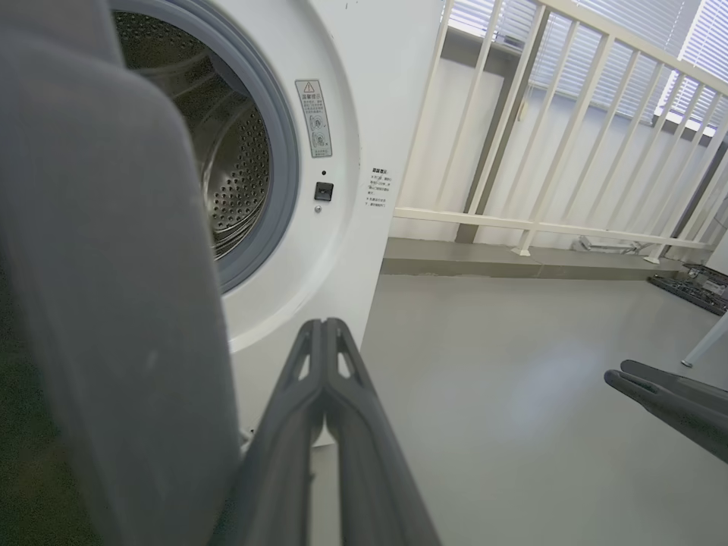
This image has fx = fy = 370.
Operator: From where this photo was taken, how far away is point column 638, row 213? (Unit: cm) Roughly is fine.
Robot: I'd estimate 161 cm.
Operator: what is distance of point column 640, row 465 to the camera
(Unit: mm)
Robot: It's 767 mm away.
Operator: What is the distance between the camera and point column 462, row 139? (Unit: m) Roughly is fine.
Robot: I'd say 1.35 m.
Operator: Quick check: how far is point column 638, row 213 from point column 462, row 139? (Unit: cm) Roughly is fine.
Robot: They're about 86 cm apart.
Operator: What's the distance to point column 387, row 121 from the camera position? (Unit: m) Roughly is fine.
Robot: It's 0.40 m away.
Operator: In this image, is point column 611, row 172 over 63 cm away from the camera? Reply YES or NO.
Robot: YES
